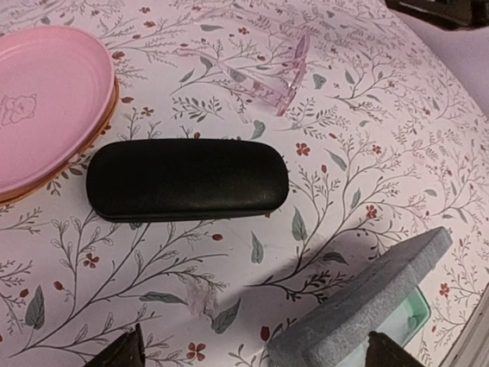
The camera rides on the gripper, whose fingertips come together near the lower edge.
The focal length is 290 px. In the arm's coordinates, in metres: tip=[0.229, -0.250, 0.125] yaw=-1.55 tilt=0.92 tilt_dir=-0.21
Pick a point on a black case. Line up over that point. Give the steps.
Black case: pixel (145, 180)
Going straight down, the gripper lands at: (206, 341)
Gap right in the picture: about -0.055 m
Gap up in the picture: about 0.106 m
Picture right, in the arm's axes = (cos(yaw), sin(yaw)) = (cos(-1.55), sin(-1.55)) = (0.021, -1.000)
Picture up, in the arm's axes = (-sin(yaw), cos(yaw)) = (1.000, 0.021)
Move = gap right * picture right + gap up * picture up = -0.055 * (0.021, -1.000) + 0.106 * (1.000, 0.021) = (0.105, 0.057) m
New position = tip + move = (0.229, -0.250) + (0.105, 0.057) = (0.334, -0.193) m
Distance to move = sqrt(0.105^2 + 0.057^2) = 0.119 m
Lined up before moving (within 0.02 m)? 0.119 >= 0.02, so no
